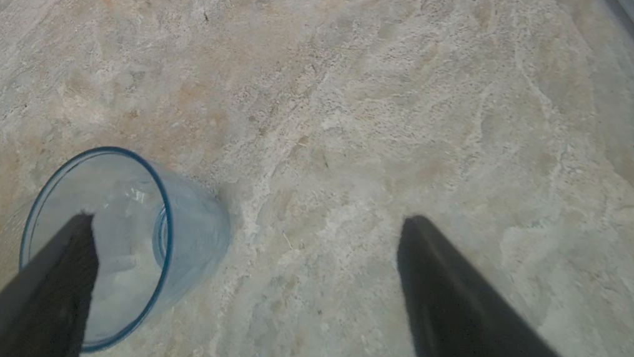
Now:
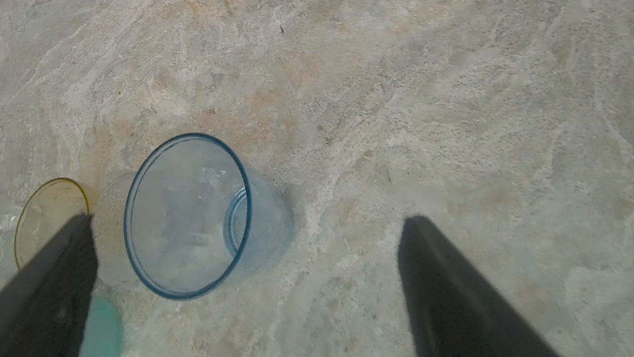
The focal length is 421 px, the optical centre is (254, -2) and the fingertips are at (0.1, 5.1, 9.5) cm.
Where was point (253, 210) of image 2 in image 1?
[175, 227]
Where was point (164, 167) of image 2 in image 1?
[76, 188]
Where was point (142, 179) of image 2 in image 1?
[41, 210]
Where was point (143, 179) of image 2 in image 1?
[43, 209]
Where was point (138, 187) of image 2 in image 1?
[37, 220]
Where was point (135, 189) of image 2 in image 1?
[33, 223]
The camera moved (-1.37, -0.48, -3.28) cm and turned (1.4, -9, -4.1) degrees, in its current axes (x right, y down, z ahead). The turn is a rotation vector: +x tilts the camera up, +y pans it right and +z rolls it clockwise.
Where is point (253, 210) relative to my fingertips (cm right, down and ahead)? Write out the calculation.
In image 1: (175, 227)
Lens distortion: small
With the camera's turn undone = (175, 227) rotated by (-1.4, 9, 4.1) degrees = (225, 232)
Disparity in x = 225 - 253 = -28 px
Pixels from centre = 225 - 254 = -29 px
Depth = (focal length × move right - pixels from centre × move ahead) / disparity = (421 × (-1.37) - (-29) × (-3.28)) / (-28) = (-576.77 - 95.12) / (-28) = -671.89 / (-28) = 24.0 cm
Right of the camera ≈ 0.0 cm
Down from the camera ≈ 11.3 cm
From the fingertips = (right, down, depth) - fingertips = (0.0, 11.3, 24.0) - (0.1, 5.1, 9.5) = (-0.1, 6.2, 14.5) cm
Between the fingers? no
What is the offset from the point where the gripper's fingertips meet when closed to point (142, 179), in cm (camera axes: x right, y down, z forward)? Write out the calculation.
In image 1: (41, 210)
Lens distortion: small
With the camera's turn undone = (41, 210) rotated by (-1.4, 9, 4.1) degrees = (103, 196)
Disparity in x = 103 - 142 = -39 px
Pixels from centre = 103 - 254 = -151 px
Depth = (focal length × move right - pixels from centre × move ahead) / disparity = (421 × (-1.37) - (-151) × (-3.28)) / (-39) = (-576.77 - 495.28) / (-39) = -1072.05 / (-39) = 27.5 cm
Right of the camera ≈ -7.3 cm
Down from the camera ≈ 11.0 cm
From the fingertips = (right, down, depth) - fingertips = (-7.3, 11.0, 27.5) - (0.1, 5.1, 9.5) = (-7.4, 5.9, 18.0) cm
Between the fingers? no
